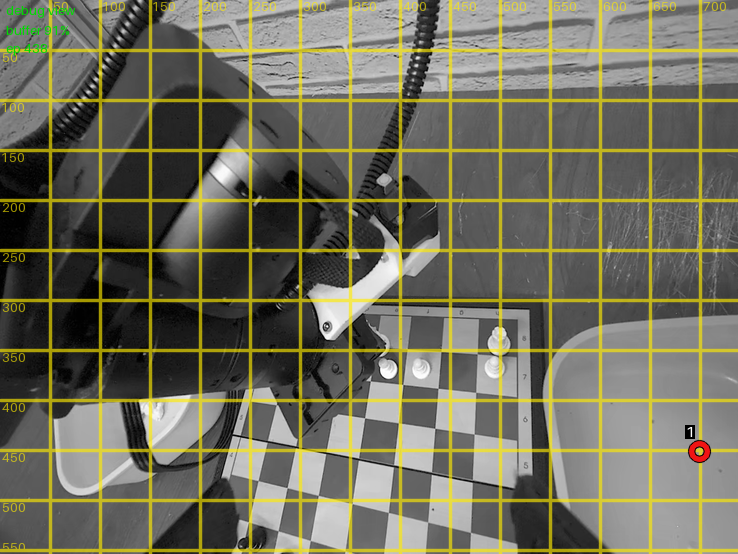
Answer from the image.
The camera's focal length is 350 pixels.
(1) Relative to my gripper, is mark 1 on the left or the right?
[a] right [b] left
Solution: a
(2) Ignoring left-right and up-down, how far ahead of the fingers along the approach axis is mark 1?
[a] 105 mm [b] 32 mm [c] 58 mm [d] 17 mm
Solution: a
